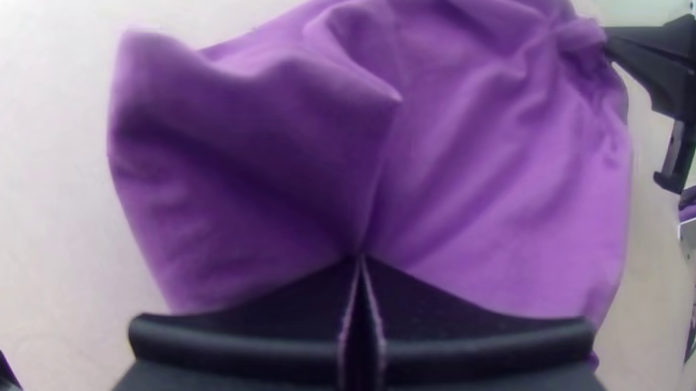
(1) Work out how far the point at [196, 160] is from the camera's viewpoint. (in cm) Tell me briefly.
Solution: Depth: 9.6 cm.
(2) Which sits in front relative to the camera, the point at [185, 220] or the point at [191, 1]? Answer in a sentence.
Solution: The point at [185, 220] is nearer the lens.
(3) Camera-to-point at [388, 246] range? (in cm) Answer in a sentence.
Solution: It's roughly 11.3 cm from the lens.
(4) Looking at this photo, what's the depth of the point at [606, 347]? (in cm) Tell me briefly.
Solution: 15.1 cm.
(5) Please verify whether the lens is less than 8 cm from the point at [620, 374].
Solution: no
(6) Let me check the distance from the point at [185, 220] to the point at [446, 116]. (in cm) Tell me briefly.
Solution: Approximately 10.1 cm.
